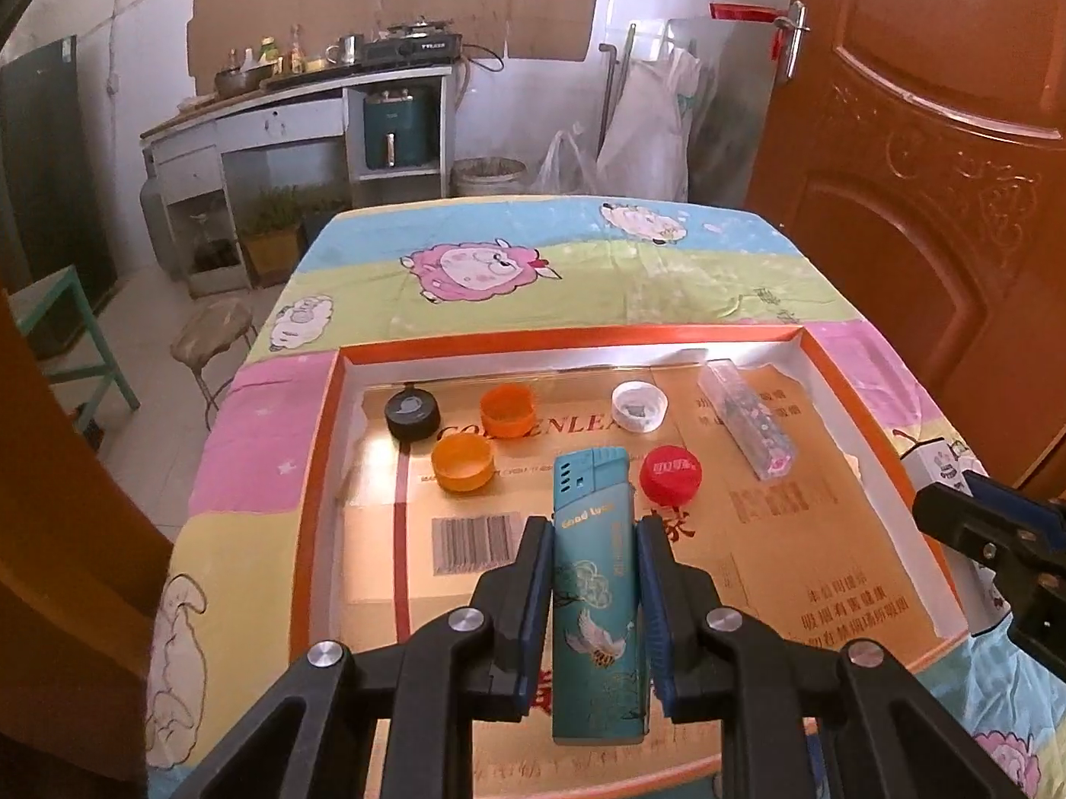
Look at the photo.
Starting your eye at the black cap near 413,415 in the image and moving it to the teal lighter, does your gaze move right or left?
right

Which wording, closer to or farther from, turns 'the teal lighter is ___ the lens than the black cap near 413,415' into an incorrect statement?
farther from

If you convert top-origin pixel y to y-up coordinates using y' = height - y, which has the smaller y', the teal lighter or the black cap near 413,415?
the teal lighter

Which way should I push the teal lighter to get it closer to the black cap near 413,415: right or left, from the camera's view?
left

